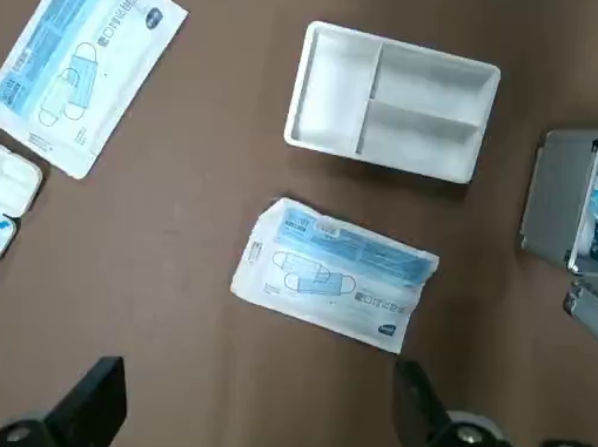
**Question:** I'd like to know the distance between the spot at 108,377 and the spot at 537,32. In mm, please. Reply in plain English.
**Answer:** The vector from the spot at 108,377 to the spot at 537,32 has a length of 630 mm.

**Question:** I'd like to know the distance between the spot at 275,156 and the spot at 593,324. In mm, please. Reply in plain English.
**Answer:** The vector from the spot at 275,156 to the spot at 593,324 has a length of 390 mm.

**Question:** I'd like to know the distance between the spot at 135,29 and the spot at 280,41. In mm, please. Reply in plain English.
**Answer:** The vector from the spot at 135,29 to the spot at 280,41 has a length of 173 mm.

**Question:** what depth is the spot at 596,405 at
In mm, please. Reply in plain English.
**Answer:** As far as I can tell, the spot at 596,405 is 666 mm from the camera.

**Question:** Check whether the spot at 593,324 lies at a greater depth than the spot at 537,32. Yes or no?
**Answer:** No.

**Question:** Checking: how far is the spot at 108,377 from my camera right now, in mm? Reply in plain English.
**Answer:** The spot at 108,377 appears at a camera distance of 126 mm.

